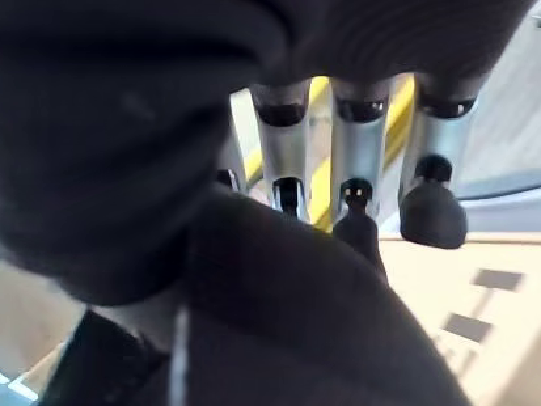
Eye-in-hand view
**What depth would a depth sensor at the camera report for the point at (400, 4) in centimeters?**
7.7 cm

**So how far away from us is the point at (501, 13) in this picture in centimeters?**
8.2 cm

**The point at (109, 195) is how far from the camera in centimeters?**
7.1 cm

**camera distance: the point at (254, 215) less than the point at (295, 118)?**
yes

**how far away is the point at (400, 4) from the point at (109, 195)
Report lengths in centimeters.**
6.1 cm

**Tell me the distance from the camera to the point at (370, 369). Report lengths in centimeters.**
6.2 cm

**Please tell me the depth of the point at (451, 376) as seen from the camera. Report lengths in centimeters.**
7.0 cm

